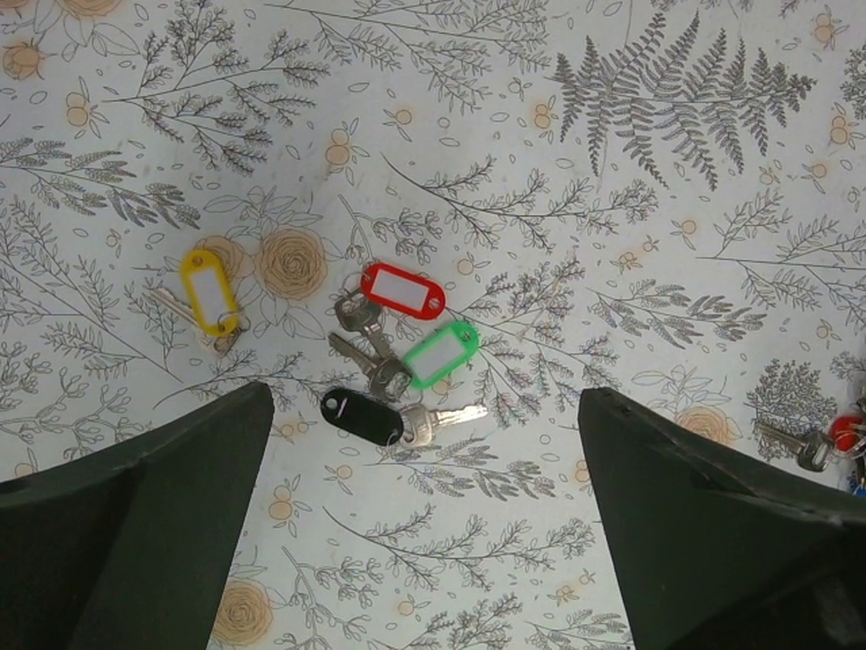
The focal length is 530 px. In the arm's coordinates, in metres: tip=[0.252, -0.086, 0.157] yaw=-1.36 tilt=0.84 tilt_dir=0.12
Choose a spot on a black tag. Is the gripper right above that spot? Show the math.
Black tag: pixel (347, 409)
Spot straight below the gripper: (403, 353)
Offset right in the picture ≈ -0.031 m
Offset up in the picture ≈ -0.030 m
Picture right, in the arm's axes = (cos(yaw), sin(yaw)) = (cos(-1.36), sin(-1.36)) = (0.209, -0.978)
Picture up, in the arm's axes = (-sin(yaw), cos(yaw)) = (0.978, 0.209)
Move = offset right · picture right + offset up · picture up = -0.031 · (0.209, -0.978) + (-0.030) · (0.978, 0.209) = (-0.036, 0.024) m
Target = tip + move = (0.252, -0.086) + (-0.036, 0.024) = (0.216, -0.062) m
Length of the move = √((-0.036)² + 0.024²) = 0.043 m
Lined up (within 0.02 m)? 0.043 ≥ 0.02, so no
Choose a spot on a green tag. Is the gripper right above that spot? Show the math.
Green tag: pixel (449, 348)
Spot straight below the gripper: (403, 353)
Offset right in the picture ≈ 0.026 m
Offset up in the picture ≈ 0.004 m
Picture right, in the arm's axes = (cos(yaw), sin(yaw)) = (cos(-1.36), sin(-1.36)) = (0.209, -0.978)
Picture up, in the arm's axes = (-sin(yaw), cos(yaw)) = (0.978, 0.209)
Move = offset right · picture right + offset up · picture up = 0.026 · (0.209, -0.978) + 0.004 · (0.978, 0.209) = (0.009, -0.025) m
Target = tip + move = (0.252, -0.086) + (0.009, -0.025) = (0.261, -0.111) m
Length of the move = √(0.009² + (-0.025)²) = 0.027 m
Lined up (within 0.02 m)? 0.027 ≥ 0.02, so no
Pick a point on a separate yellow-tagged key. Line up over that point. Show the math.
Separate yellow-tagged key: pixel (214, 308)
Spot straight below the gripper: (403, 353)
Offset right in the picture ≈ -0.102 m
Offset up in the picture ≈ 0.026 m
Picture right, in the arm's axes = (cos(yaw), sin(yaw)) = (cos(-1.36), sin(-1.36)) = (0.209, -0.978)
Picture up, in the arm's axes = (-sin(yaw), cos(yaw)) = (0.978, 0.209)
Move = offset right · picture right + offset up · picture up = -0.102 · (0.209, -0.978) + 0.026 · (0.978, 0.209) = (0.004, 0.105) m
Target = tip + move = (0.252, -0.086) + (0.004, 0.105) = (0.256, 0.019) m
Length of the move = √(0.004² + 0.105²) = 0.105 m
Lined up already (within 0.02 m)? 0.105 ≥ 0.02, so no
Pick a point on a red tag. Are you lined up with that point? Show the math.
Red tag: pixel (393, 287)
Spot straight below the gripper: (403, 353)
Offset right in the picture ≈ -0.005 m
Offset up in the picture ≈ 0.037 m
Picture right, in the arm's axes = (cos(yaw), sin(yaw)) = (cos(-1.36), sin(-1.36)) = (0.209, -0.978)
Picture up, in the arm's axes = (-sin(yaw), cos(yaw)) = (0.978, 0.209)
Move = offset right · picture right + offset up · picture up = -0.005 · (0.209, -0.978) + 0.037 · (0.978, 0.209) = (0.035, 0.013) m
Target = tip + move = (0.252, -0.086) + (0.035, 0.013) = (0.287, -0.073) m
Length of the move = √(0.035² + 0.013²) = 0.037 m
Lined up (within 0.02 m)? 0.037 ≥ 0.02, so no
